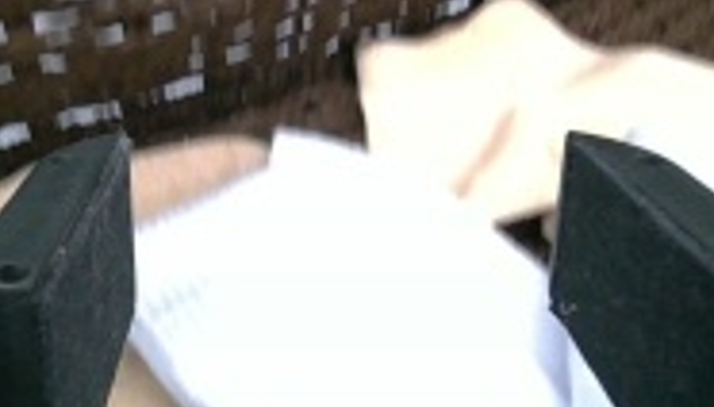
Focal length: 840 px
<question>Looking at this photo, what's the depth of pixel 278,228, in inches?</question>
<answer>7.0in or so.</answer>
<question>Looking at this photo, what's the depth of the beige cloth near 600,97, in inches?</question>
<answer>10.0in or so.</answer>
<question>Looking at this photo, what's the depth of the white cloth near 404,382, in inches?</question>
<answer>6.4in or so.</answer>
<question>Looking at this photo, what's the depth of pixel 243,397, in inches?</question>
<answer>6.0in or so.</answer>
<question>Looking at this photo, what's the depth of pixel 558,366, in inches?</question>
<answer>7.1in or so.</answer>
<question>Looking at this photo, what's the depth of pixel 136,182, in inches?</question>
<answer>8.5in or so.</answer>
